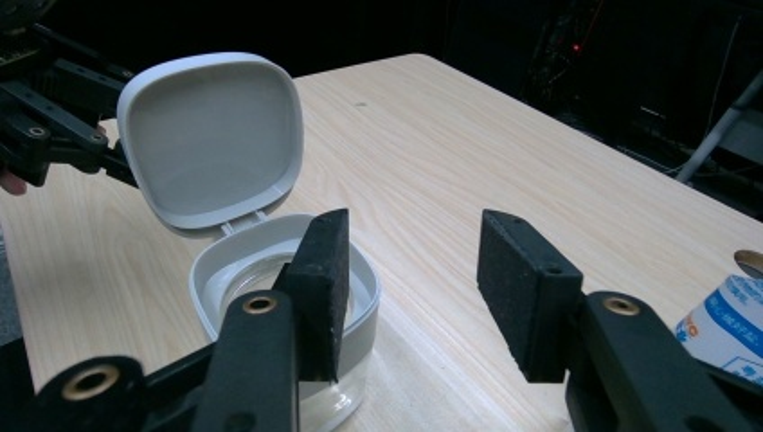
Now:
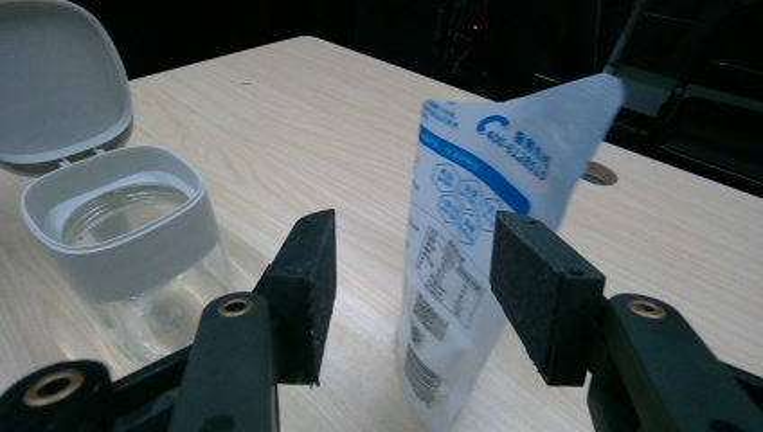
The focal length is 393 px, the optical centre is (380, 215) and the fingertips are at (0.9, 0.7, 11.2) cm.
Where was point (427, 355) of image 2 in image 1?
out of view
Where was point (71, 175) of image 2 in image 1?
[233, 243]
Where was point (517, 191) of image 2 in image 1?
out of view
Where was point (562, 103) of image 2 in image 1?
out of view
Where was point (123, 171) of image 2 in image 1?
[276, 239]
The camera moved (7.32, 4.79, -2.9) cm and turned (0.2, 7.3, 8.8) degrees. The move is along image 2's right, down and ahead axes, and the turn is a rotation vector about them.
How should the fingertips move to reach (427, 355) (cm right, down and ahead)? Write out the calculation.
In image 1: out of view, so can't triangulate
Estimated depth ≈ 19.1 cm
Right of the camera = (x - centre x) * depth / focal length = (427 - 380) * 19.1 / 393 = 2.3 cm
Down from the camera = (y - centre y) * depth / focal length = (355 - 215) * 19.1 / 393 = 6.8 cm
Offset = (right, down, depth) - fingertips = (2.3, 6.8, 19.1) - (0.9, 0.7, 11.2) = (1.4, 6.1, 7.9) cm
Between the fingers? no
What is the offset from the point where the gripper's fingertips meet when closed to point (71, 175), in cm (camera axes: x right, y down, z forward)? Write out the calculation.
In image 1: (233, 243)
Lens distortion: small
Without the rotation = (233, 243) rotated by (-0.2, -7.3, -8.8) degrees = (180, 273)
Disparity in x = 180 - 71 = 109 px
Pixels from centre = 180 - 380 = -200 px
Depth = (focal length * move right - pixels from centre * move ahead) / disparity = (393 * 7.32 - (-200) * (-2.9)) / 109 = (2876.76 - 580) / 109 = 2296.76 / 109 = 21.1 cm
Right of the camera ≈ -16.8 cm
Down from the camera ≈ -2.2 cm
Offset = (right, down, depth) - fingertips = (-16.8, -2.2, 21.1) - (0.9, 0.7, 11.2) = (-17.7, -2.9, 9.9) cm
Between the fingers? no
